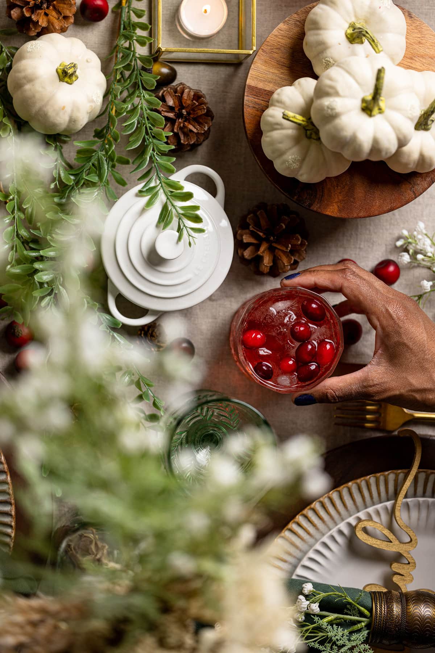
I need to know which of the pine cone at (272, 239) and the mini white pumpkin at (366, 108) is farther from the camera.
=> the pine cone
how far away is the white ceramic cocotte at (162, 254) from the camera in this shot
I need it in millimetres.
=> 595 mm
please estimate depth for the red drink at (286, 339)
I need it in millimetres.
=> 630 mm
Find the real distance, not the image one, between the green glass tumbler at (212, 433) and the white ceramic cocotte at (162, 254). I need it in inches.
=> 6.1 in
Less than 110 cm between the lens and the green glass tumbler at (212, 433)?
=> yes
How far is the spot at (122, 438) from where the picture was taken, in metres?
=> 0.446 m
